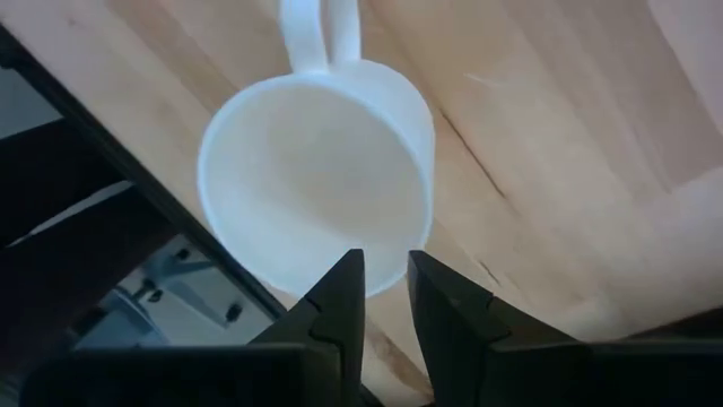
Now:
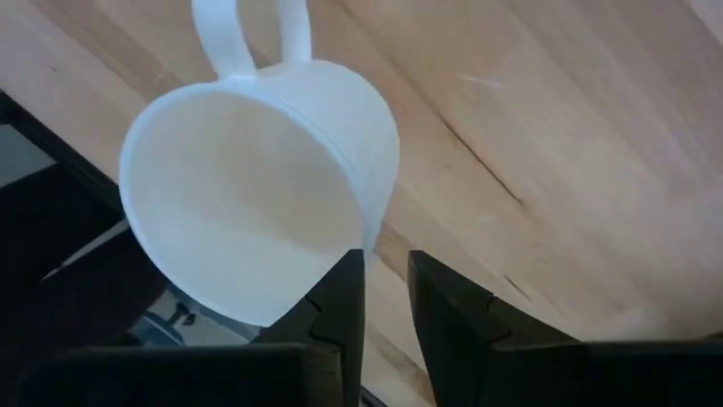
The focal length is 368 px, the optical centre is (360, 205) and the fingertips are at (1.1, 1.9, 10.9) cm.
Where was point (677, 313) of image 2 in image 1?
[626, 306]
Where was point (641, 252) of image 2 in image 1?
[602, 249]
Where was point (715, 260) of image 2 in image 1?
[663, 260]
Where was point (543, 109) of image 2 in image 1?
[532, 111]
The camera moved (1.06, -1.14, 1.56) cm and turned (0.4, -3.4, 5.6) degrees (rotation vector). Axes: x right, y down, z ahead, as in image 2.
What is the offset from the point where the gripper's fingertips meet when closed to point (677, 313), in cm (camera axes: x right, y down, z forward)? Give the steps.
In image 1: (626, 306)
Lens distortion: small
With the camera's turn undone = (626, 306) rotated by (-0.4, 3.4, -5.6) degrees = (671, 285)
Disparity in y = 285 - 313 = -28 px
Pixels from centre = 285 - 205 = 80 px
Depth = (focal length * move down - pixels from centre * move ahead) / disparity = (368 * (-1.14) - 80 * 1.56) / (-28) = (-419.52 - 124.8) / (-28) = -544.32 / (-28) = 19.4 cm
Right of the camera: about 17.0 cm
Down from the camera: about 5.8 cm
Offset = (right, down, depth) - fingertips = (17.0, 5.8, 19.4) - (1.1, 1.9, 10.9) = (15.9, 3.9, 8.5) cm
Would the fingertips close on that exact spot? no
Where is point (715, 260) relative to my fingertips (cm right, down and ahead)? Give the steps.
In image 1: (663, 260)
Lens distortion: small
With the camera's turn undone = (663, 260) rotated by (-0.4, 3.4, -5.6) degrees = (706, 233)
Disparity in y = 233 - 260 = -27 px
Pixels from centre = 233 - 205 = 28 px
Depth = (focal length * move down - pixels from centre * move ahead) / disparity = (368 * (-1.14) - 28 * 1.56) / (-27) = (-419.52 - 43.68) / (-27) = -463.2 / (-27) = 17.2 cm
Right of the camera: about 16.9 cm
Down from the camera: about 2.6 cm
Offset = (right, down, depth) - fingertips = (16.9, 2.6, 17.2) - (1.1, 1.9, 10.9) = (15.8, 0.7, 6.3) cm
Would the fingertips close on that exact spot? no
